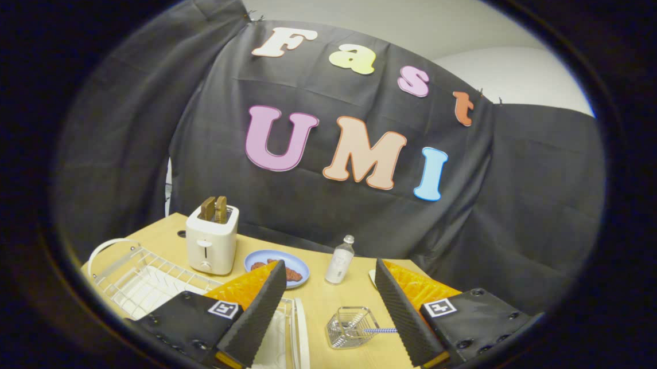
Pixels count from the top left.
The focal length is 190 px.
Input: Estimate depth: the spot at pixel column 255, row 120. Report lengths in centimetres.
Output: Somewhere near 75.9 centimetres.
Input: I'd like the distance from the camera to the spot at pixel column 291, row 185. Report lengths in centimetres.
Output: That's 80.7 centimetres.
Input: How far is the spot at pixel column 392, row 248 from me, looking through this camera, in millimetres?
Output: About 867 millimetres.
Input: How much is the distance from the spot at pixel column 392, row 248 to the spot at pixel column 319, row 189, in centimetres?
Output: The distance is about 51.1 centimetres.
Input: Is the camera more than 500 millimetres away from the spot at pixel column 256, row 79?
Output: yes
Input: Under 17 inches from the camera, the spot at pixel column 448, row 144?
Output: no
